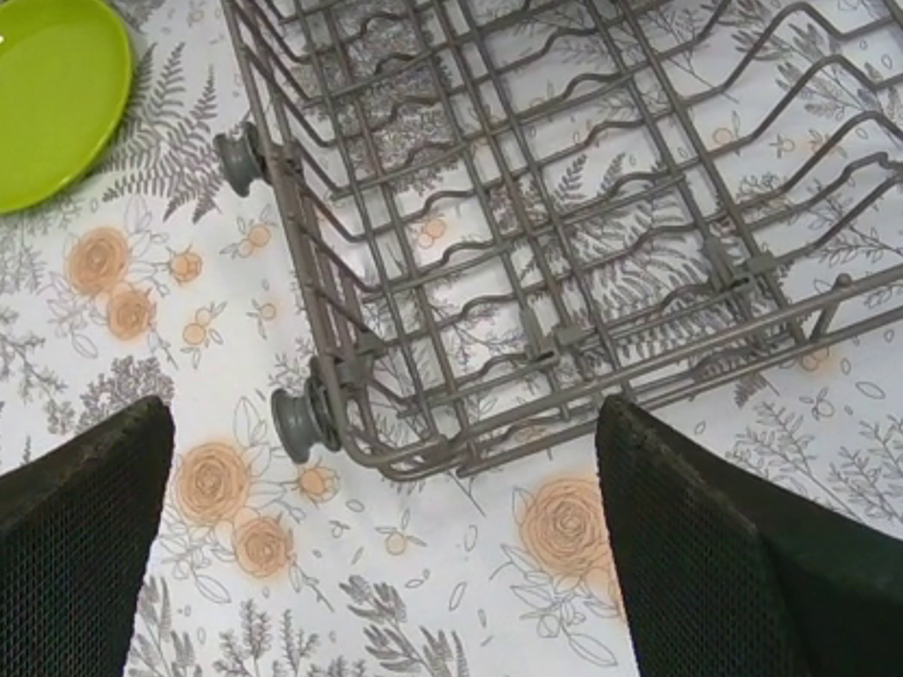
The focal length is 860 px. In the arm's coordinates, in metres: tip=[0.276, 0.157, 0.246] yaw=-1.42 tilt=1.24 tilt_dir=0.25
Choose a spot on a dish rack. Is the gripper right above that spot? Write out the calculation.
Dish rack: at (535, 142)
Where the gripper would land: (546, 535)
Error right in the image ≈ 0.006 m
Error up in the image ≈ 0.184 m
Image right, in the arm's axes = (cos(yaw), sin(yaw)) = (cos(-1.42), sin(-1.42)) = (0.150, -0.989)
Image up, in the arm's axes = (-sin(yaw), cos(yaw)) = (0.989, 0.150)
Move = error right × image right + error up × image up = 0.006 × (0.150, -0.989) + 0.184 × (0.989, 0.150) = (0.183, 0.022) m
New position = tip + move = (0.276, 0.157) + (0.183, 0.022) = (0.459, 0.179) m
Length of the move = √(0.183² + 0.022²) = 0.184 m
Lined up (within 0.02 m)? 0.184 ≥ 0.02, so no
